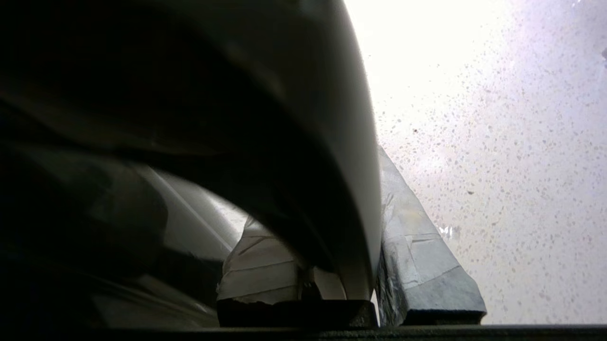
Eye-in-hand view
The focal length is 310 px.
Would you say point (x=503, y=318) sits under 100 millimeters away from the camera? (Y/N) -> N
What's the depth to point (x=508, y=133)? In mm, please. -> 319
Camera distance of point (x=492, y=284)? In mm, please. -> 256
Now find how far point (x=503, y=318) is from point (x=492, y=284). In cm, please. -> 2.6
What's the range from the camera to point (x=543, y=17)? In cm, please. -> 39.4
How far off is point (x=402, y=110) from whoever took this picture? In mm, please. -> 337
